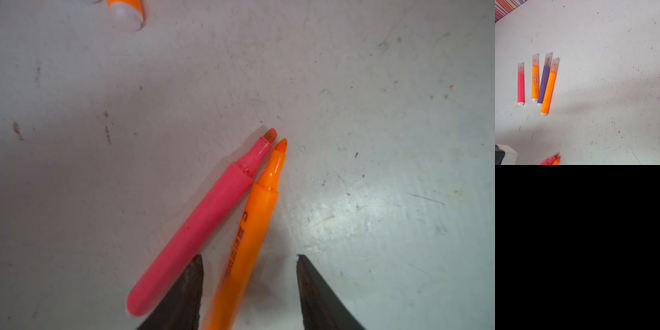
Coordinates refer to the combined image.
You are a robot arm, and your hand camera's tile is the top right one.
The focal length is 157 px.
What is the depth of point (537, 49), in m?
0.471
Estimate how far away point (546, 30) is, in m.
0.479
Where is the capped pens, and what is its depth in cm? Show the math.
Location: (544, 83)
Edge pixels: (539, 103), (549, 52)
Size in pixels = √((549 - 539)² + (103 - 52)²) = 52 px
Physical size ≈ 13.0 cm
Depth = focal length × physical size / size in pixels = 157 × 13.0 / 52 = 39.2 cm
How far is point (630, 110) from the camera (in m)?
0.261
